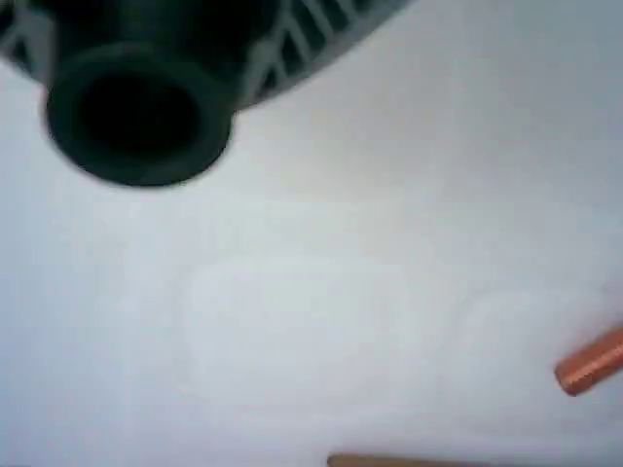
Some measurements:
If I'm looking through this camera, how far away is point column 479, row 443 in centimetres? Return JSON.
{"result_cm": 17.0}
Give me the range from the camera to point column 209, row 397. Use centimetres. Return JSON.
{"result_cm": 17.4}
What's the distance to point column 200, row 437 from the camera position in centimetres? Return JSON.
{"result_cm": 17.2}
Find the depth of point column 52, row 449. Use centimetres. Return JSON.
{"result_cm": 16.7}
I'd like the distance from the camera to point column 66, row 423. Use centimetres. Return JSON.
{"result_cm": 17.0}
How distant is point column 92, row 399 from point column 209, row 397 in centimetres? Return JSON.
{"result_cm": 4.5}
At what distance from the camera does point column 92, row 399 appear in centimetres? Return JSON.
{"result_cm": 17.3}
